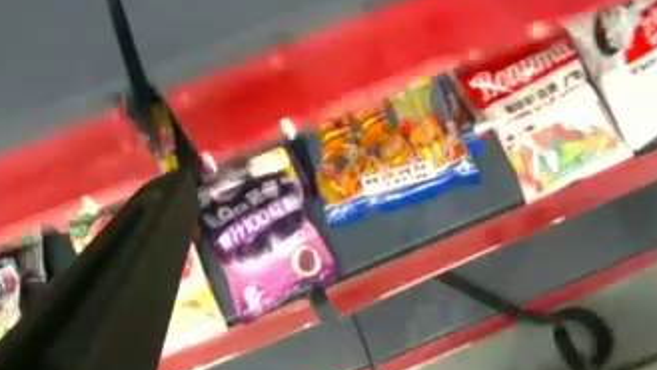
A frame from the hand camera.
From the viewpoint of this photo, the point at (166, 287) is 11.3 centimeters away.
The point at (28, 71) and the point at (166, 287) are 22.4 centimeters apart.
The point at (120, 347) is at a depth of 9.4 centimeters.
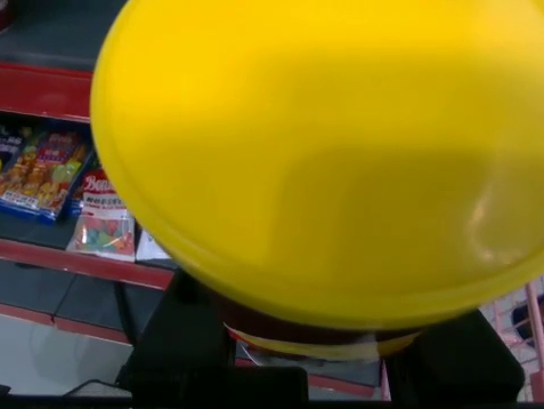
From the viewpoint of this photo, the point at (49, 326) is 104.2 centimeters away.
The point at (49, 326) and the point at (119, 346) are 20.5 centimeters apart.
The point at (119, 346) is at a depth of 103.2 centimeters.
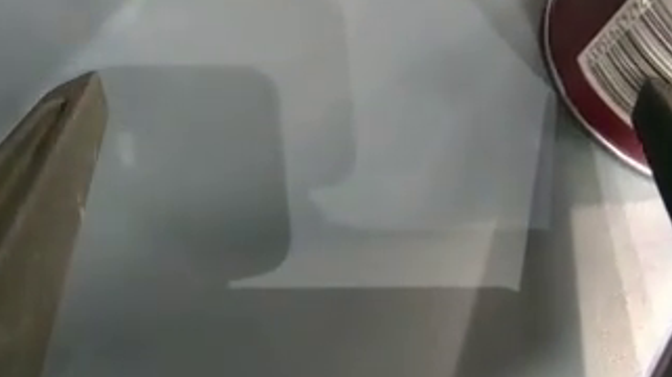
From the viewpoint of this photo, the point at (3, 269) is 8.6 centimeters away.
The point at (122, 365) and the point at (168, 191) are 3.5 centimeters apart.
The point at (541, 218) is at a depth of 14.2 centimeters.
